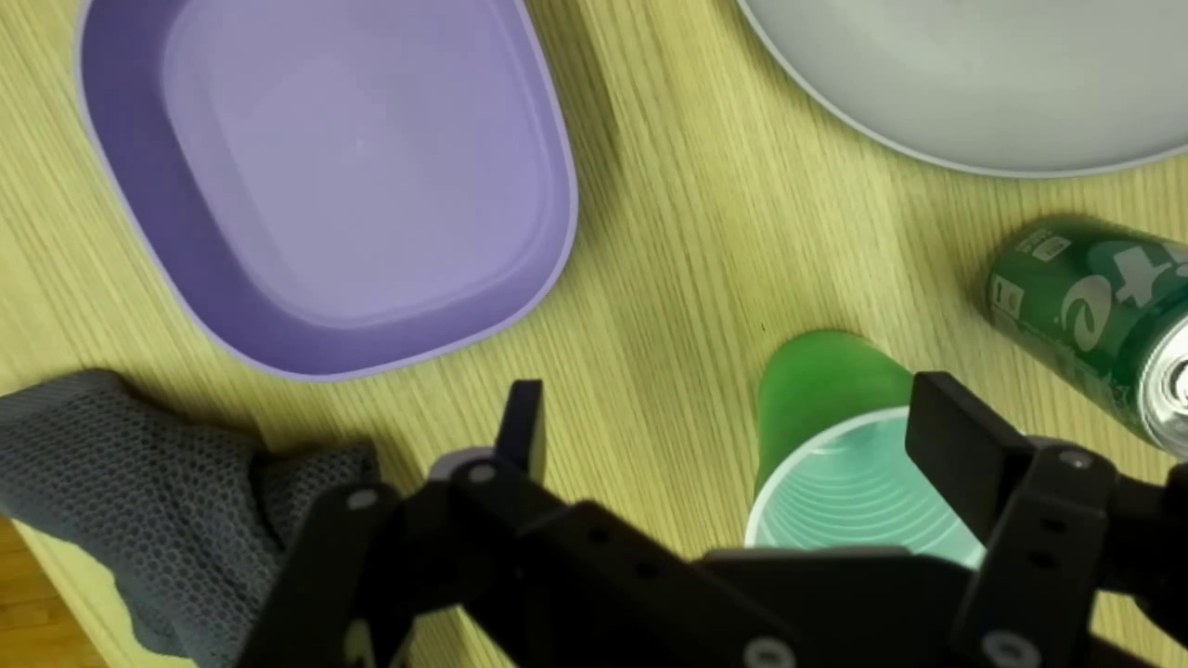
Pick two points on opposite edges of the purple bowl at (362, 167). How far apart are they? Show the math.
Real size: about 18.4 cm
Opposite edges: (120, 190), (575, 190)
Size in pixels = 575 - 120 = 455 px
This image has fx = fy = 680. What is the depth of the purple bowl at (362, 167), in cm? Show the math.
Distance = focal length * real size / size in pixels = 680 * 18.4 / 455 = 27.5 cm
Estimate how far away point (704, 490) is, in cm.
31.7
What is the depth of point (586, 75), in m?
0.270
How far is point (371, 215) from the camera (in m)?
0.295
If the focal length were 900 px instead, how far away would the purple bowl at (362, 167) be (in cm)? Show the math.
Distance = focal length * real size / size in pixels = 900 * 18.4 / 455 = 36.4 cm
